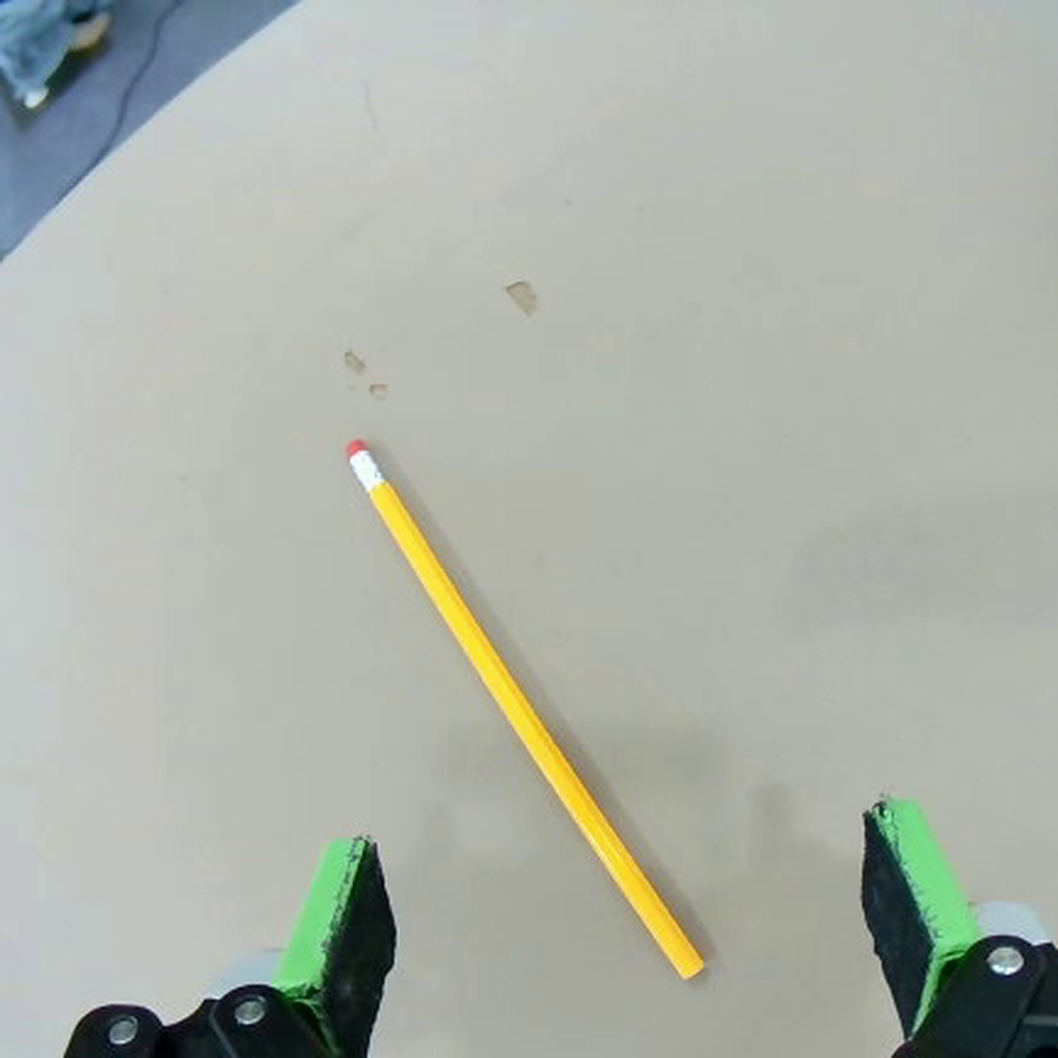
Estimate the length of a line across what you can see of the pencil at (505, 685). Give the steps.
Real span ≈ 18.6 cm
Edge pixels: (348, 445), (695, 976)
Span in pixels = √((695 − 348)² + (976 − 445)²) = 634 px
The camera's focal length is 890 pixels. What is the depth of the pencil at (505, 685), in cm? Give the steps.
Distance from the camera = focal length × real span ÷ span in pixels = 890 × 18.6 ÷ 634 = 26.1 cm
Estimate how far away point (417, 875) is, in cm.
25.2
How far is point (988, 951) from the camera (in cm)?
9.6
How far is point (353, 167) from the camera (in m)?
0.280
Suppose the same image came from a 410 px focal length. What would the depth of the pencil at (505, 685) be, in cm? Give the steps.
Distance from the camera = focal length × real span ÷ span in pixels = 410 × 18.6 ÷ 634 = 12.0 cm
